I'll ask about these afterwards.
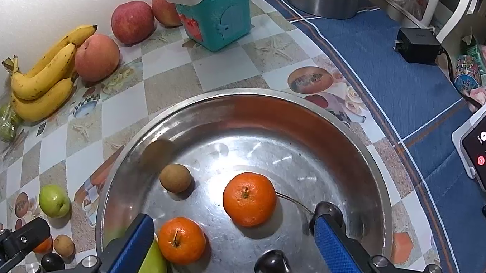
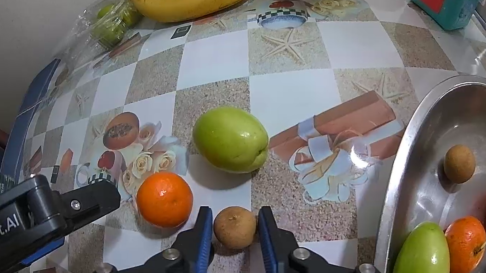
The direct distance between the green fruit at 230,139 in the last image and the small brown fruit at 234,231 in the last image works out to 2.0 inches.
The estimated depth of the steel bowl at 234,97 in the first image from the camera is 7.4 inches.
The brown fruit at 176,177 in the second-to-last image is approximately 1.1 inches in width.
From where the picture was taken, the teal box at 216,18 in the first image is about 8.3 inches away.
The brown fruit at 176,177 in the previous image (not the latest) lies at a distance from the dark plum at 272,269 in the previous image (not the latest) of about 4.1 inches.
